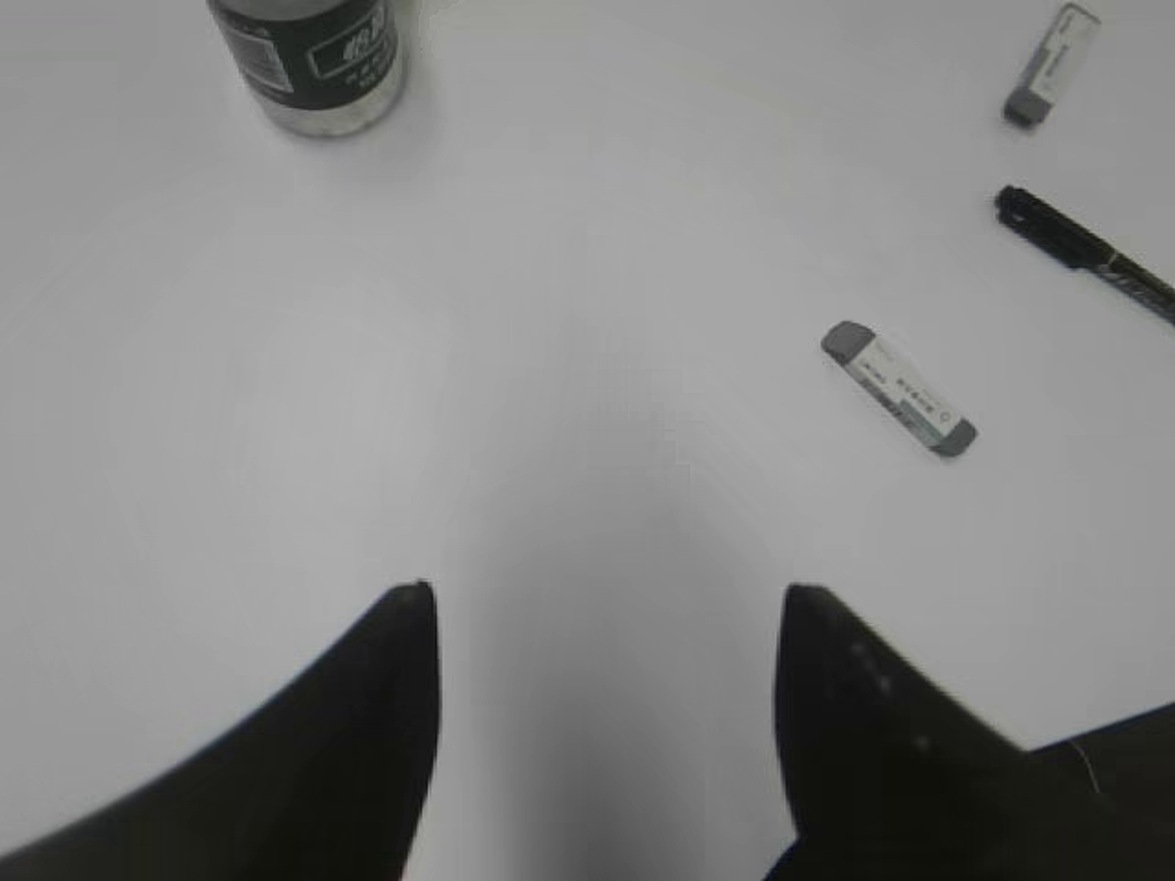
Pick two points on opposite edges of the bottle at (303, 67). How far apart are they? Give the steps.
True size ≈ 5.8 cm
Edge pixels: (239, 67), (402, 67)
Size in the image = 402 − 239 = 163 px
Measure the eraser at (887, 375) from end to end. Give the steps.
True size ≈ 6.6 cm
Edge pixels: (836, 327), (966, 449)
Size in the image = √((966 − 836)² + (449 − 327)²) = 178 px
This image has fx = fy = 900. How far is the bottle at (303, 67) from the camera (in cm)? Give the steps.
Distance = focal length × true size / size in the image = 900 × 5.8 / 163 = 32.0 cm
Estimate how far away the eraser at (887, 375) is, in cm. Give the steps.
Distance = focal length × true size / size in the image = 900 × 6.6 / 178 = 33.4 cm
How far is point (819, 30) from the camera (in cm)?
37.8
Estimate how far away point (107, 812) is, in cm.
7.0
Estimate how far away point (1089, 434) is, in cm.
35.3
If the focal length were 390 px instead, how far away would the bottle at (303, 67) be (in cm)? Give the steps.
Distance = focal length × true size / size in the image = 390 × 5.8 / 163 = 13.9 cm
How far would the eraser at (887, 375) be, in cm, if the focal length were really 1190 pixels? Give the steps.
Distance = focal length × true size / size in the image = 1190 × 6.6 / 178 = 44.1 cm
